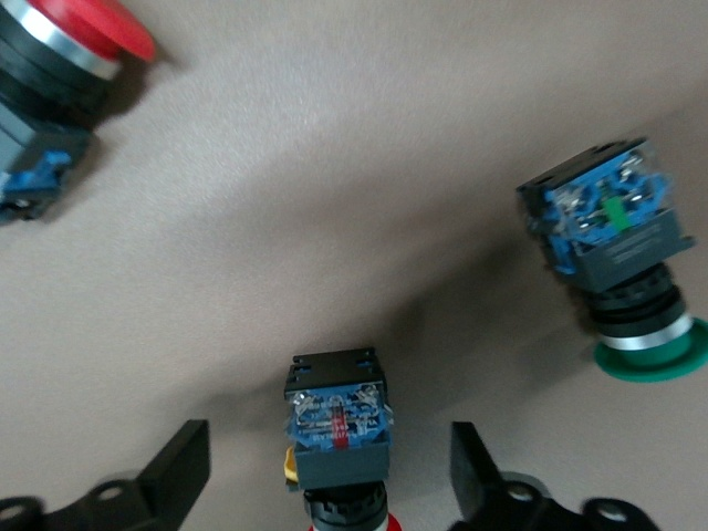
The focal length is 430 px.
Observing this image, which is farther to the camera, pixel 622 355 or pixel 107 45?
pixel 622 355

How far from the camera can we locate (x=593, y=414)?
180mm

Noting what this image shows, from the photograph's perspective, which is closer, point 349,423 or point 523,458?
point 349,423

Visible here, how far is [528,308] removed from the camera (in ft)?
0.551

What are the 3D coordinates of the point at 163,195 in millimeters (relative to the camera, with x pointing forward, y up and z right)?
(149, 26, -68)

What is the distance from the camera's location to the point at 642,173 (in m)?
0.122

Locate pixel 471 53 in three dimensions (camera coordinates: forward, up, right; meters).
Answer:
(0.145, 0.074, 0.039)

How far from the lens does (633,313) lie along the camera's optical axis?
131 millimetres

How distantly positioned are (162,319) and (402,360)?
0.304 feet

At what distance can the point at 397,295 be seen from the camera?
0.535 ft

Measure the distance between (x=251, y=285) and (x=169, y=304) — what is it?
3.1 cm

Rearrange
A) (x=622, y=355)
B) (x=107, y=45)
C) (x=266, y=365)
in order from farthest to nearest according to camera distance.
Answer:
(x=266, y=365)
(x=622, y=355)
(x=107, y=45)

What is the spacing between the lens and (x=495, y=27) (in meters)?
0.144

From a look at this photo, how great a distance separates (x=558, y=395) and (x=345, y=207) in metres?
0.117

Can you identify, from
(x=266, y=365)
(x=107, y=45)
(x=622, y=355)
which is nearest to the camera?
(x=107, y=45)

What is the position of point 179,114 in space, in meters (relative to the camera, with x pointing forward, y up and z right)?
(0.144, 0.053, -0.060)

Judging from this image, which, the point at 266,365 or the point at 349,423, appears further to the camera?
the point at 266,365

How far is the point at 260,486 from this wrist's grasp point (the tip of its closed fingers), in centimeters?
4.3

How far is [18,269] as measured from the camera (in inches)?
5.97

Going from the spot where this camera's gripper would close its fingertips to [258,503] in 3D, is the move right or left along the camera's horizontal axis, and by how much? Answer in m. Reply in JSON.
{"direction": "left", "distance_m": 0.031}

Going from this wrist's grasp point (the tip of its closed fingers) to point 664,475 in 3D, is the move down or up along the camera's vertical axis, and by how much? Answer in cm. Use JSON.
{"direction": "down", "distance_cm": 2.9}

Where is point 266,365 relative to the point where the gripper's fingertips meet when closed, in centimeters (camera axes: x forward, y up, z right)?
(0.2, 2.5, -2.5)

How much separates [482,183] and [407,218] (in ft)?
0.099

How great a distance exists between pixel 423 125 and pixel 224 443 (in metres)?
0.145

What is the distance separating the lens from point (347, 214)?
15.5 cm

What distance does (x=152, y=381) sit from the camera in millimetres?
165

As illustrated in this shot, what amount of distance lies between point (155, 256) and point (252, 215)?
0.038 metres
